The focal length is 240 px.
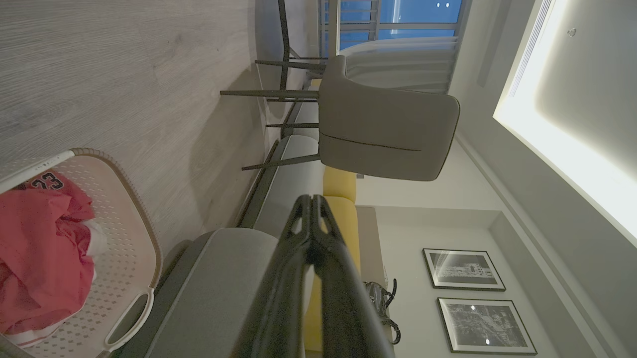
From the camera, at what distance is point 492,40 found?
2.89 m

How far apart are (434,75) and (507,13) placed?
99.2 cm

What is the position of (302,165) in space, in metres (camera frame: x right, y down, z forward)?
(-0.091, -0.023, 1.509)

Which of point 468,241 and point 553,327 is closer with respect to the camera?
point 553,327

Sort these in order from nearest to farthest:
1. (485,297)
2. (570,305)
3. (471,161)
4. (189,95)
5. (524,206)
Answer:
(189,95) < (570,305) < (485,297) < (524,206) < (471,161)

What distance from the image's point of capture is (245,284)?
600 mm

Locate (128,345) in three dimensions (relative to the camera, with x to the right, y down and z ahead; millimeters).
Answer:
(-394, 371, 482)

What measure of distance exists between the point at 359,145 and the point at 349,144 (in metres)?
0.04

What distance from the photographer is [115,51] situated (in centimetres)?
51.4

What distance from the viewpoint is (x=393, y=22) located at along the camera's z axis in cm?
316.7

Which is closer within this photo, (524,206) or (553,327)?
(553,327)

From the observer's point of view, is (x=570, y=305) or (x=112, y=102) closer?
(x=112, y=102)

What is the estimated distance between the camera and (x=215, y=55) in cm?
92.6

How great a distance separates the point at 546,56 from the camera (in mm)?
2164

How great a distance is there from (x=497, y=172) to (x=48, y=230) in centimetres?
339.9

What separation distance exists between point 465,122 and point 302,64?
3040 millimetres

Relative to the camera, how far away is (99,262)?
0.44m

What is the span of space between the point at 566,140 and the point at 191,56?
108.91 inches

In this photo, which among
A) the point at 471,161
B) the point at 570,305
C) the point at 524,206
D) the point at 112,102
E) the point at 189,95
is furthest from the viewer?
the point at 471,161

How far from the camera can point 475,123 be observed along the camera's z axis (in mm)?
3210

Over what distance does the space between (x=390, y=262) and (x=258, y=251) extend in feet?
5.80

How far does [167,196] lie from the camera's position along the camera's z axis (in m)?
0.69

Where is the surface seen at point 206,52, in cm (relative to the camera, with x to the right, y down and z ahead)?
(-39.7, -41.9, 86.5)
